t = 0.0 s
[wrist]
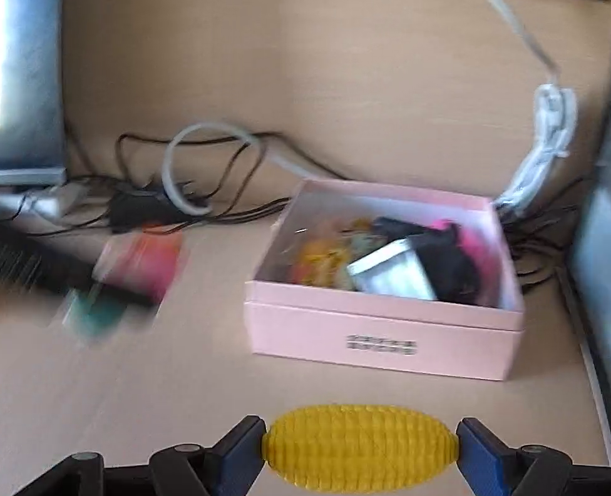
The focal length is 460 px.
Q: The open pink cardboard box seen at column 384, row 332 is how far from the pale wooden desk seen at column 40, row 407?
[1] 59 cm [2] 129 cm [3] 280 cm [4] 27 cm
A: [4]
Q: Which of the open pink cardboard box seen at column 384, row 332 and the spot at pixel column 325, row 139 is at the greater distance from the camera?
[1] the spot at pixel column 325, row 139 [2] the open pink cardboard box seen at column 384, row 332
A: [1]
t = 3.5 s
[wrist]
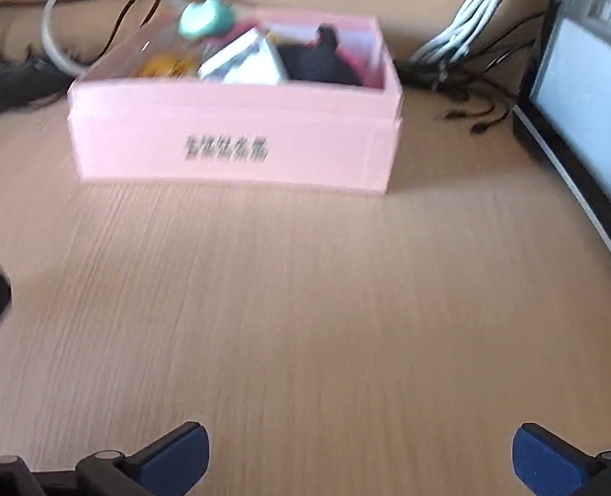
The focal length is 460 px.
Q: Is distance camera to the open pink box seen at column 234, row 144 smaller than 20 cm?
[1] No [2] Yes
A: [1]
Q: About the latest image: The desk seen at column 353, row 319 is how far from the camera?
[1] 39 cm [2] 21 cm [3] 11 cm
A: [2]
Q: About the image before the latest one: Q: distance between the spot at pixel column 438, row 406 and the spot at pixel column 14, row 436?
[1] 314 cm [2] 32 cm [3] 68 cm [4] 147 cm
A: [2]
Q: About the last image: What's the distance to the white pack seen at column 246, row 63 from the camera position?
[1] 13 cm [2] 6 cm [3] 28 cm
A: [3]
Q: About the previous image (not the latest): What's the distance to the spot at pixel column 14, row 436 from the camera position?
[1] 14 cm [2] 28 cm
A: [2]
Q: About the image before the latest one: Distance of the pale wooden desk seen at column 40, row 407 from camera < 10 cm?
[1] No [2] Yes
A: [1]
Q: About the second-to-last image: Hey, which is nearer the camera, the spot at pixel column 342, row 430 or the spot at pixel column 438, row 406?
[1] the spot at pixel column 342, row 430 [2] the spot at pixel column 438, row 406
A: [1]
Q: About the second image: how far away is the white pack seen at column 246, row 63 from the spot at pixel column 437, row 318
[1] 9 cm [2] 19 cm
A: [2]
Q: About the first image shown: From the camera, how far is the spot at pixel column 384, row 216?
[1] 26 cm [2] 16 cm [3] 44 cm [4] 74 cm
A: [3]
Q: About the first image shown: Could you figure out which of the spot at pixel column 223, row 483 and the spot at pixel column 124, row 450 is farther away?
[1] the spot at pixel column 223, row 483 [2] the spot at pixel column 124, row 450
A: [2]
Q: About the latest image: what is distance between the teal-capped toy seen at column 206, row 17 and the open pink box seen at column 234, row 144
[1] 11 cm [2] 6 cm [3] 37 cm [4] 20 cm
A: [1]
